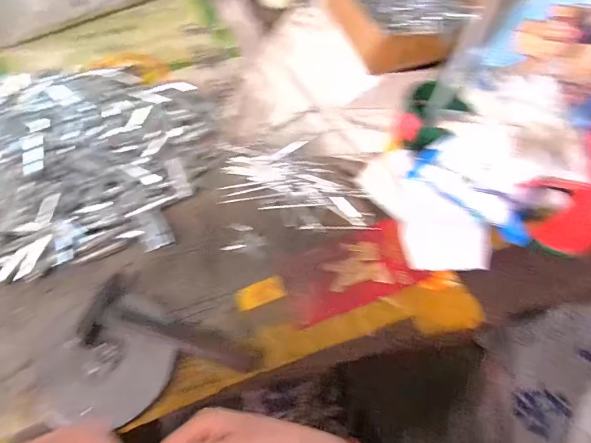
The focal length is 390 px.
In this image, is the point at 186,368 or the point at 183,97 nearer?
the point at 186,368

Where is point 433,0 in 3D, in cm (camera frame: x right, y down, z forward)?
(16.7, -26.8, 47.5)

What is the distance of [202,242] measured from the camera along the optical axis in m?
0.45

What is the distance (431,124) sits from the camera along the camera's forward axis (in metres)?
0.38

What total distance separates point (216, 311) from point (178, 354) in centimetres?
5.5

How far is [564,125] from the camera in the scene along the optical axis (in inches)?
14.19

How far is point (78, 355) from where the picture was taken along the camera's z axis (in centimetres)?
37.3

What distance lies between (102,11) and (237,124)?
0.34 metres

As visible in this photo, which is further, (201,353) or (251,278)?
(251,278)

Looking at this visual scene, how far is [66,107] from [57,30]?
0.825ft

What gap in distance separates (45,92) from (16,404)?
1.165 feet

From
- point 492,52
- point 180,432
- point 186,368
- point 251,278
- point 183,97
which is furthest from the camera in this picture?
point 183,97

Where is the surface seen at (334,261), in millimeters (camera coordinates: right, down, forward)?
(45, 45, 448)

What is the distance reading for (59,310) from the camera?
1.329 ft

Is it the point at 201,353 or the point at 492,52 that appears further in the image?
the point at 492,52

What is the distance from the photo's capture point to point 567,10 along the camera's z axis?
478 millimetres

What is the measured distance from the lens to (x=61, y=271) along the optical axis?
42.8 centimetres

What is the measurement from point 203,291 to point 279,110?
27.8cm

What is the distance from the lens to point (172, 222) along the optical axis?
46.5cm

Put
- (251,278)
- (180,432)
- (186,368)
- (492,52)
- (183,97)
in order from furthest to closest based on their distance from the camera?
(183,97), (492,52), (251,278), (186,368), (180,432)

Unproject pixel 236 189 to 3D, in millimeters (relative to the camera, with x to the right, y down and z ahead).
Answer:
(-73, -40, 489)

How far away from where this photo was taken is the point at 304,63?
0.61 metres

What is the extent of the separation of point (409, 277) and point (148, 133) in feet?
1.18
